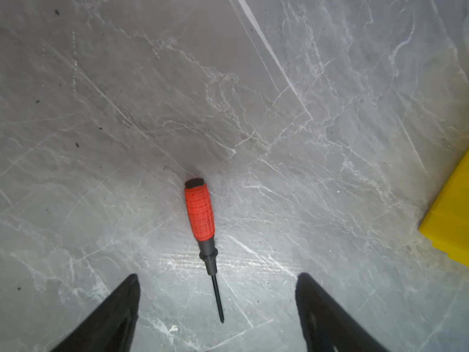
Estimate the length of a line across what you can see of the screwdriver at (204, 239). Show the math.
Real size ≈ 11.0 cm
Endpoints: (193, 178), (217, 306)
Apparent size = √((217 - 193)² + (306 - 178)²) = 130 px
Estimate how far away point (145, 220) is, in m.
0.157
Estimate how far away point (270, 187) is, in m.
0.167
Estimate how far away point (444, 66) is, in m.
0.172
